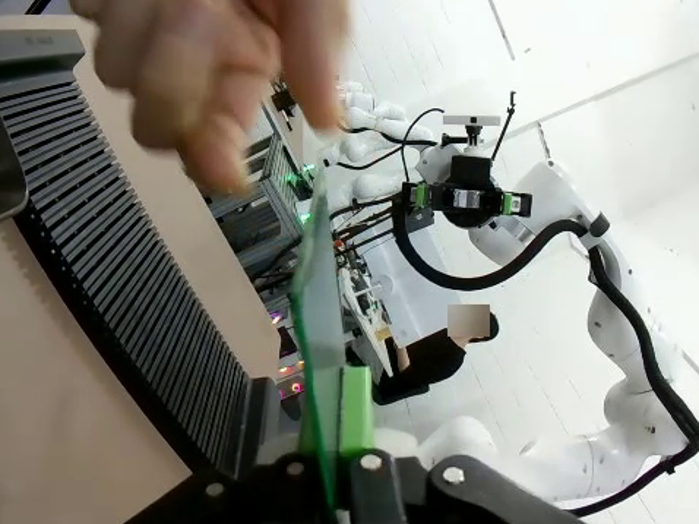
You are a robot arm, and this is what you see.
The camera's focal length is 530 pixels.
The spot at 688,479 or the spot at 436,53: which one is nearer the camera?
The spot at 688,479.
I need to know: is the spot at 31,423 nearer the camera than the spot at 533,40 is? Return a boolean.
True
closest to cam between the spot at 535,359 and the spot at 644,179?
The spot at 535,359.
how far apart the spot at 688,479 and the spot at 31,423
In cm, please.
311 cm.
What's the camera depth reading for the spot at 552,371, in cm?
357 cm.
I need the actual distance from the spot at 535,359 to the spot at 436,53, not the on-screen one. In cm, please.
245 cm.
